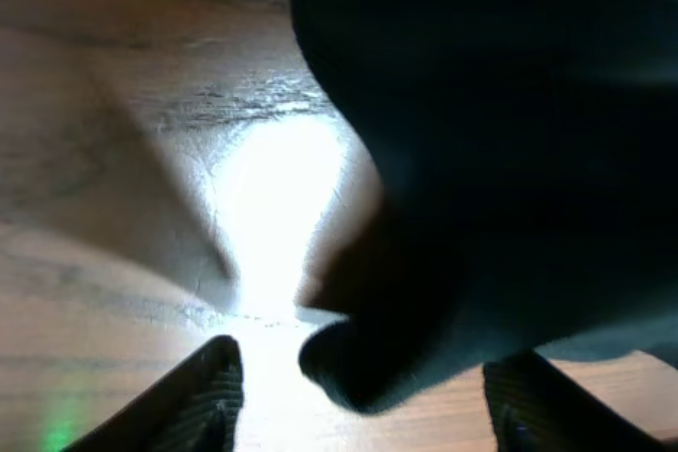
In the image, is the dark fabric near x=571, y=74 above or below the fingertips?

above

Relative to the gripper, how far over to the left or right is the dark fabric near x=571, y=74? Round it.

3 centimeters to the right

